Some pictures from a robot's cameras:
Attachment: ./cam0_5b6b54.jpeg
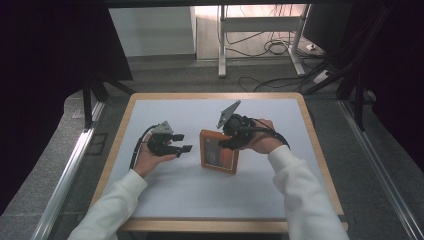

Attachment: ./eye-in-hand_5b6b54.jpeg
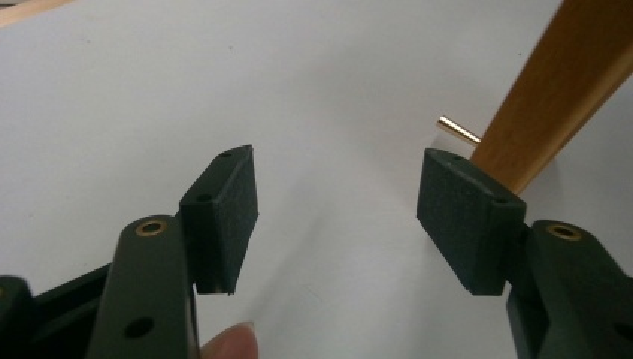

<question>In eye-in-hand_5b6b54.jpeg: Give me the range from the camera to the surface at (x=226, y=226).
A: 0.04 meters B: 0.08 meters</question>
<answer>B: 0.08 meters</answer>
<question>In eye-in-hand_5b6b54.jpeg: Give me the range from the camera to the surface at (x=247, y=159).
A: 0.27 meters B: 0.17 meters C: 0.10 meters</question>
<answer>C: 0.10 meters</answer>
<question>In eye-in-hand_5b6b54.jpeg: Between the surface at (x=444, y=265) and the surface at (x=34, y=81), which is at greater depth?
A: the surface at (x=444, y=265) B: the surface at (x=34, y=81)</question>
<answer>B: the surface at (x=34, y=81)</answer>
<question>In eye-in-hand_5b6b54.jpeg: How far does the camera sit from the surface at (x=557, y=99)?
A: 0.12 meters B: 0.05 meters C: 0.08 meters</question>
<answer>A: 0.12 meters</answer>
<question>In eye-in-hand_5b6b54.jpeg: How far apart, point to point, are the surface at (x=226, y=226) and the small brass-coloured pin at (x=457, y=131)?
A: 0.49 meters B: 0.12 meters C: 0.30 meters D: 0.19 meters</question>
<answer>D: 0.19 meters</answer>
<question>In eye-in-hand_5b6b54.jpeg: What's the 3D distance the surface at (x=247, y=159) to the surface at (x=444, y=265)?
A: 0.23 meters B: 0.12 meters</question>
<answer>B: 0.12 meters</answer>
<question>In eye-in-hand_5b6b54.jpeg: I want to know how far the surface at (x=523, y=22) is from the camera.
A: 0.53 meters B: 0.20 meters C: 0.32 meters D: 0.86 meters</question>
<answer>C: 0.32 meters</answer>
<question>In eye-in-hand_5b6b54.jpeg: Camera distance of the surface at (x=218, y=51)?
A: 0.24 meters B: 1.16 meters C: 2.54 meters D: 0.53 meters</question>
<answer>A: 0.24 meters</answer>
